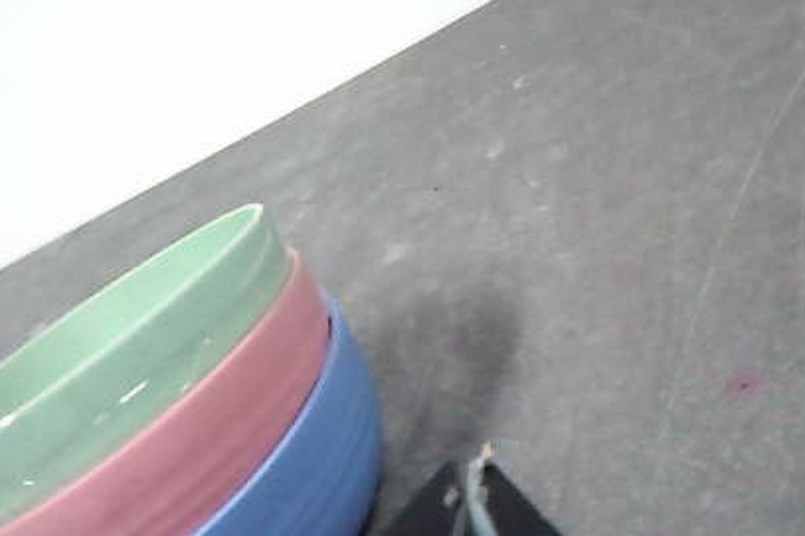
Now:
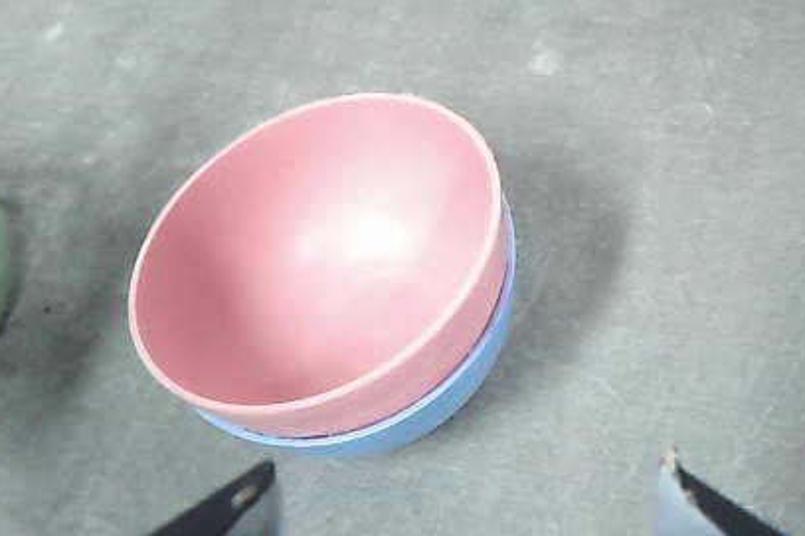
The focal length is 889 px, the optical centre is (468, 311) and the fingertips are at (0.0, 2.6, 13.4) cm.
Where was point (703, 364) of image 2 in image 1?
[599, 375]
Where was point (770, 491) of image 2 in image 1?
[709, 441]
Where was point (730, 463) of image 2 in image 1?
[659, 438]
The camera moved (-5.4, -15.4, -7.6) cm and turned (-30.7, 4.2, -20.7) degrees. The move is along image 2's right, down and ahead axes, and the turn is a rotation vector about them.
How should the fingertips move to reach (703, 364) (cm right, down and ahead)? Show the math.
Match in image 1: (599, 375)
Lens distortion: small
Without the rotation = (599, 375) rotated by (30.7, -4.2, 20.7) degrees = (601, -84)
Disparity in y = -84 - 364 = -448 px
Pixels from centre = -84 - 311 = -395 px
Depth = (focal length * move down - pixels from centre * move ahead) / disparity = (889 * (-15.4) - (-395) * (-7.6)) / (-448) = (-13690.6 - 3002) / (-448) = -16692.6 / (-448) = 37.3 cm
Right of the camera = (x - centre x) * depth / focal length = (703 - 468) * 37.3 / 889 = 9.9 cm
Down from the camera = (y - centre y) * depth / focal length = (364 - 311) * 37.3 / 889 = 2.2 cm
From the fingertips = (right, down, depth) - fingertips = (9.9, 2.2, 37.3) - (0.0, 2.6, 13.4) = (9.9, -0.4, 23.9) cm
Between the fingers? no
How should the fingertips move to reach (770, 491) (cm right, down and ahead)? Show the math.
Match in image 1: (709, 441)
Lens distortion: small
Without the rotation = (709, 441) rotated by (30.7, -4.2, 20.7) degrees = (675, 29)
Disparity in y = 29 - 491 = -462 px
Pixels from centre = 29 - 311 = -282 px
Depth = (focal length * move down - pixels from centre * move ahead) / disparity = (889 * (-15.4) - (-282) * (-7.6)) / (-462) = (-13690.6 - 2143.2) / (-462) = -15833.8 / (-462) = 34.3 cm
Right of the camera = (x - centre x) * depth / focal length = (770 - 468) * 34.3 / 889 = 11.7 cm
Down from the camera = (y - centre y) * depth / focal length = (491 - 311) * 34.3 / 889 = 6.9 cm
From the fingertips = (right, down, depth) - fingertips = (11.7, 6.9, 34.3) - (0.0, 2.6, 13.4) = (11.7, 4.3, 20.9) cm
Between the fingers? no
